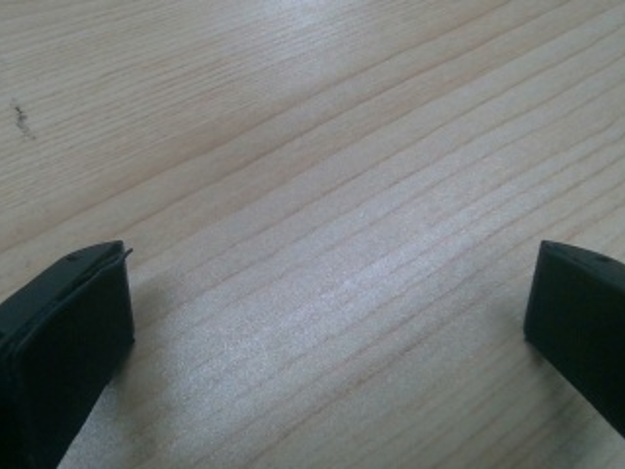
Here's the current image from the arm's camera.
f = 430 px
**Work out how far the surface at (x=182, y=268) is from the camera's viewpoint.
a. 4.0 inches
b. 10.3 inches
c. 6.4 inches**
a.

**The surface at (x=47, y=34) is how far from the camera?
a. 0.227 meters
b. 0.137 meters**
b.

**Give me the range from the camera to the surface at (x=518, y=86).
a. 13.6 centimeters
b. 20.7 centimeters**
a.

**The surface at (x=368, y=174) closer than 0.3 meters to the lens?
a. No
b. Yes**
b.

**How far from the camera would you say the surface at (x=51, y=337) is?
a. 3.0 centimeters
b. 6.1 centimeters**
b.

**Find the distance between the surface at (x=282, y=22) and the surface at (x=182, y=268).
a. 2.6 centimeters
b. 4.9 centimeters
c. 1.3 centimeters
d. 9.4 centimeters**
d.

